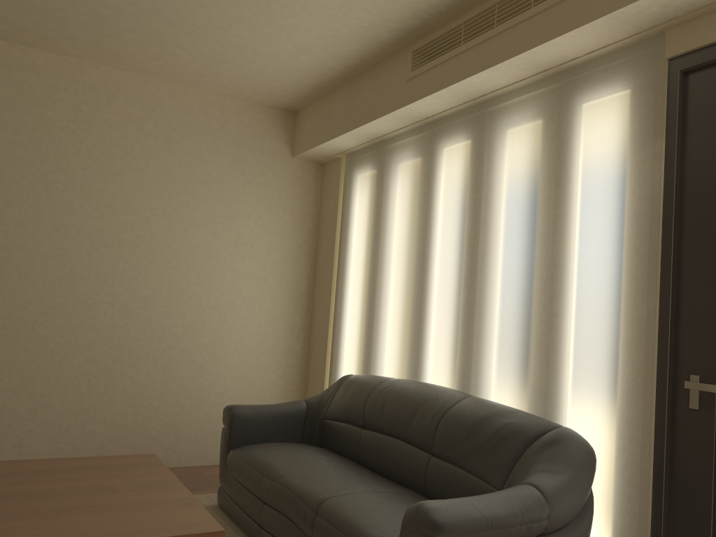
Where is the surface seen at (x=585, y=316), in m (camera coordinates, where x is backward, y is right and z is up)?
(-2.87, 1.05, -0.22)

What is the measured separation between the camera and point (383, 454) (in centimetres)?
339

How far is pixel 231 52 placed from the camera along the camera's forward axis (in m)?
4.23

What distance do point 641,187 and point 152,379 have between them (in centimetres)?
368

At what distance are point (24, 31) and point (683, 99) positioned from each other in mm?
4004

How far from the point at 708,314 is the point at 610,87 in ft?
3.72

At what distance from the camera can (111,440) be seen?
15.1 ft

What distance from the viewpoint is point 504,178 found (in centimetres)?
343

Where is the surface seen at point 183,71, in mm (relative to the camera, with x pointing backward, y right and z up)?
(-4650, -1308, 1476)

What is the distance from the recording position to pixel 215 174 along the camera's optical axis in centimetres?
504

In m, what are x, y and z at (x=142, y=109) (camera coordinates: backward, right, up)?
(-4.77, -1.66, 1.22)

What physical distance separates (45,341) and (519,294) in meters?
3.30

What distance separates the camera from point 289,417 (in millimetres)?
4079

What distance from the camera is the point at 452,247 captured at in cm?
377

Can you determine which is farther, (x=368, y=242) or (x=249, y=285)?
(x=249, y=285)

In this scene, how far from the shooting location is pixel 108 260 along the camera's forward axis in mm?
4618

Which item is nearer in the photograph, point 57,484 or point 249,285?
point 57,484

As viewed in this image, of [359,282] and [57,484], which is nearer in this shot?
[57,484]

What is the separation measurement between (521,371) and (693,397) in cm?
90

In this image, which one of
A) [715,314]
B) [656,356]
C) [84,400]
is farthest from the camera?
[84,400]

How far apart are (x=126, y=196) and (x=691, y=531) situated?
4.12 meters

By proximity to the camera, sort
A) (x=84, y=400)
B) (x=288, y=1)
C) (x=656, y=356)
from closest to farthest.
(x=656, y=356) < (x=288, y=1) < (x=84, y=400)

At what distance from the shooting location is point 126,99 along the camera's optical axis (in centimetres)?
472
